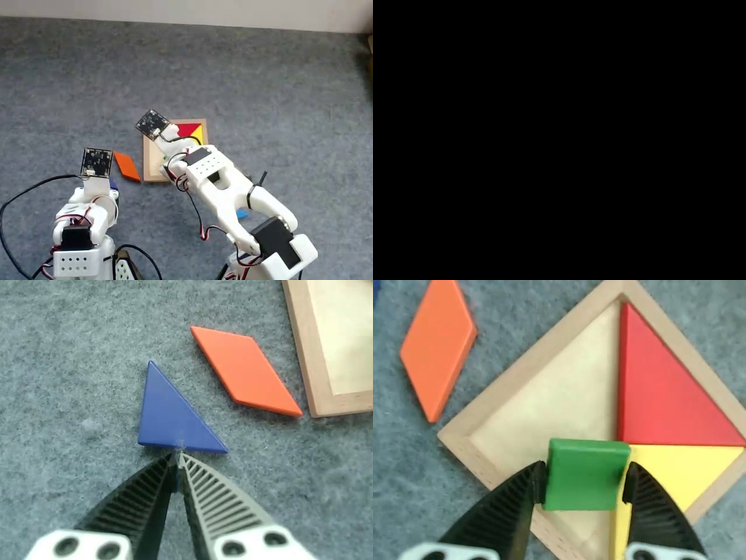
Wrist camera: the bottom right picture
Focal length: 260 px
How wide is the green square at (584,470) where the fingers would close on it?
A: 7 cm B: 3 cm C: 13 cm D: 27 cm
B
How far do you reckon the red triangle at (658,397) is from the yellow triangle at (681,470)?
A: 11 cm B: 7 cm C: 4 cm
C
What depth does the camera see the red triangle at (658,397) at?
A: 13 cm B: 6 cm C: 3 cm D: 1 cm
A
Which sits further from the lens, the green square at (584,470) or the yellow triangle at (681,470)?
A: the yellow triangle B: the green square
A
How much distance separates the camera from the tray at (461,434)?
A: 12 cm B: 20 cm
A
